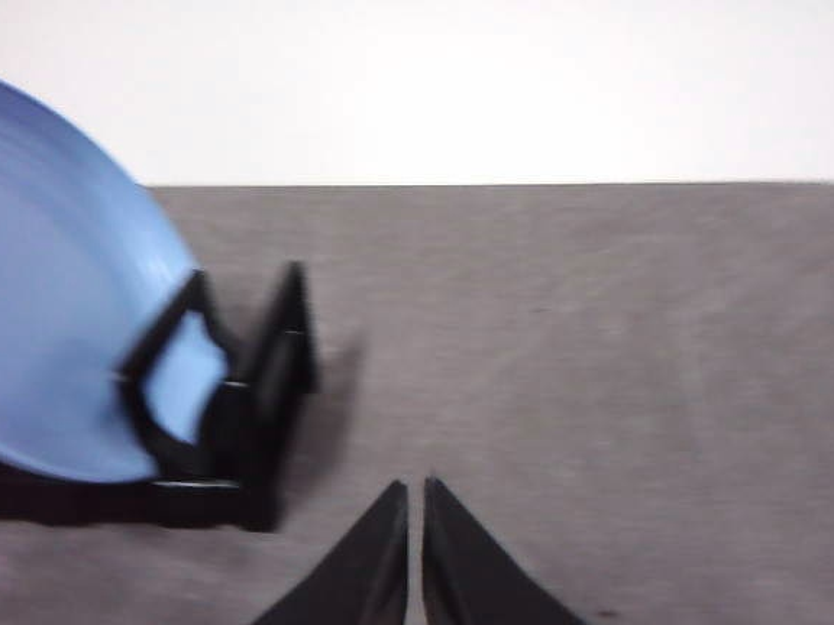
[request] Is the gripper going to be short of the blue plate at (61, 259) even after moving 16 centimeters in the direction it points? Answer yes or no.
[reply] Yes
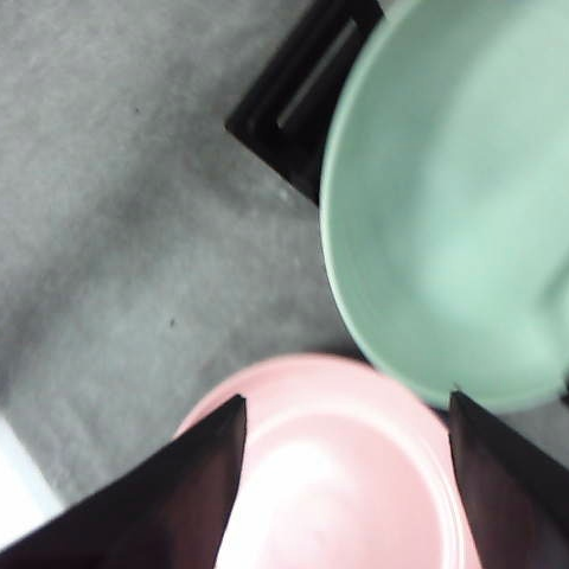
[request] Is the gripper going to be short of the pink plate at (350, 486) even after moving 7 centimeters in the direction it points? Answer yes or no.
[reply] Yes
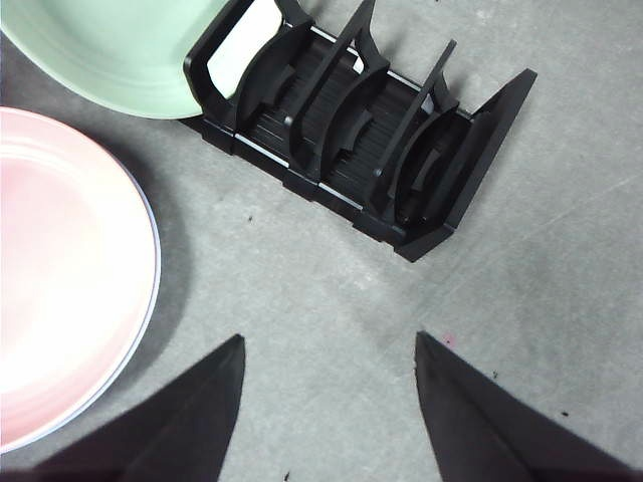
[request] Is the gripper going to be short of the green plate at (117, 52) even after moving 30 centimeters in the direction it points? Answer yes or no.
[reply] No
